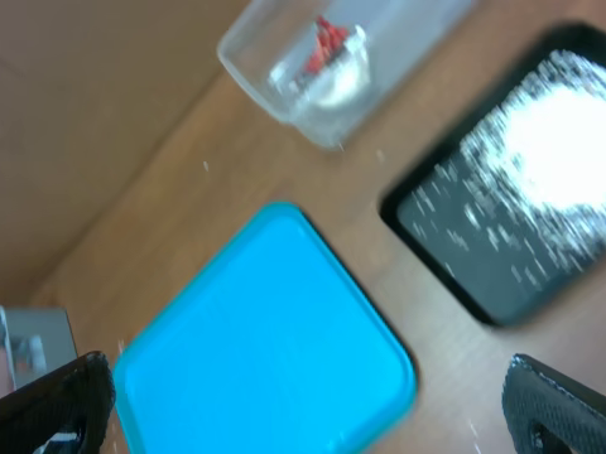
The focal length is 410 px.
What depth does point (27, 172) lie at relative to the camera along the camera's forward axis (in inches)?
25.22

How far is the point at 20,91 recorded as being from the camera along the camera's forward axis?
54.9 cm

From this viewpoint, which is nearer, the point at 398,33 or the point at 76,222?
the point at 398,33

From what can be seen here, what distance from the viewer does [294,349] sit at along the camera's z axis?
0.503 metres

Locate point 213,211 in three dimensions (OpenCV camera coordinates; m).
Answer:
(-0.137, -0.024, 0.632)

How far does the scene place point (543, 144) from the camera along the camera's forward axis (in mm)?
412

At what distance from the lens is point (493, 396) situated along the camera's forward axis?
0.387 meters

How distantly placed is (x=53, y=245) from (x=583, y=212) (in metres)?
0.842

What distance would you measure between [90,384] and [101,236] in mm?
756

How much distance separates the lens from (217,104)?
2.254ft

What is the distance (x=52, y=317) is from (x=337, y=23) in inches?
27.27

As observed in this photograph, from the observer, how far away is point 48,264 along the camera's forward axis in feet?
2.654

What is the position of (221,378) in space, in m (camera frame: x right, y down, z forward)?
(-0.109, 0.203, 0.548)

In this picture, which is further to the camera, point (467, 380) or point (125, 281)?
point (125, 281)

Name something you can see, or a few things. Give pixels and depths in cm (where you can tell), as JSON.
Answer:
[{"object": "teal serving tray", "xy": [260, 341], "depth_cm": 53.1}, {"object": "red sauce packet", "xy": [328, 44], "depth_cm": 57.0}, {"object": "black tray", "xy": [474, 254], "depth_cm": 42.3}, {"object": "clear tub", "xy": [285, 93]}]

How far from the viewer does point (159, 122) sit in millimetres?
707

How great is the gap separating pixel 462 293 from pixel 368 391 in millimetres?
147

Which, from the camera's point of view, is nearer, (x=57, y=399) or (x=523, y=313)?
(x=57, y=399)
